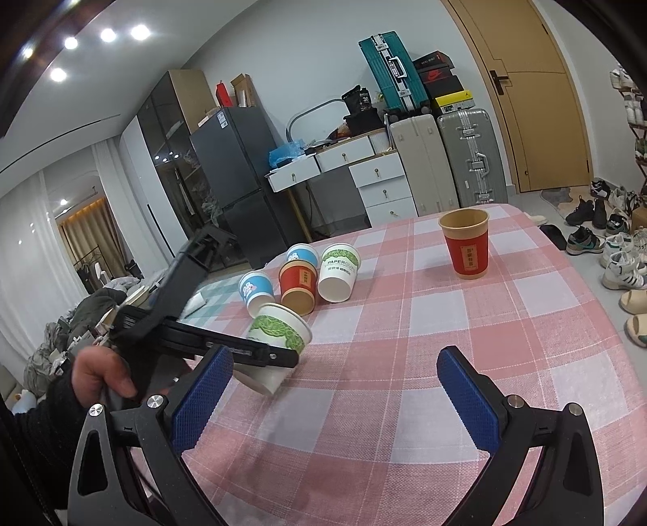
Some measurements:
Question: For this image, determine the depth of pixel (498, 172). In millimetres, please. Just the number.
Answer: 1206

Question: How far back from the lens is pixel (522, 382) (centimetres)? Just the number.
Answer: 16.2

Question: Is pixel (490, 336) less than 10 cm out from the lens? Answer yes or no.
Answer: no

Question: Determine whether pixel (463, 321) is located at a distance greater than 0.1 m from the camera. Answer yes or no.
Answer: yes

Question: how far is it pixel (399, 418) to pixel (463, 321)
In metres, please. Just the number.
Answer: 0.137

